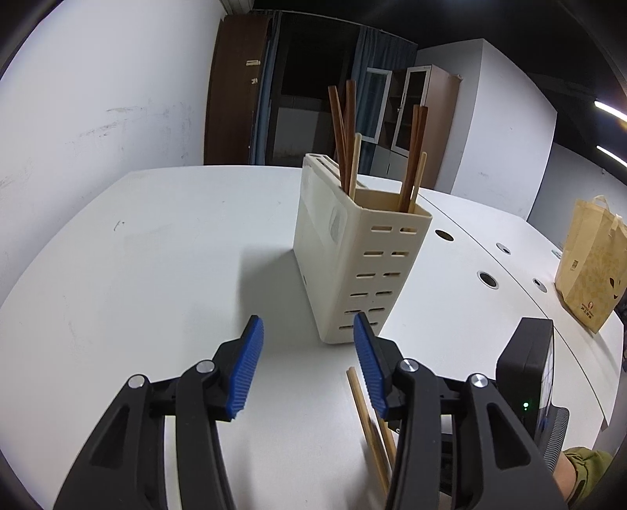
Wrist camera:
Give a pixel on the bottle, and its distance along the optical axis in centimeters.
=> I can't see the bottle here.
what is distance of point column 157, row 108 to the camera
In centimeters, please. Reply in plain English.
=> That's 88.0 centimeters.
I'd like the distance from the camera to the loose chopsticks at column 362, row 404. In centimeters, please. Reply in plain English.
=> Looks like 20.8 centimeters.
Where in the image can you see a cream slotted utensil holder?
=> column 364, row 255
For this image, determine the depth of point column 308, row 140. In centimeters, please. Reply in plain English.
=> The camera is 336.7 centimeters from point column 308, row 140.
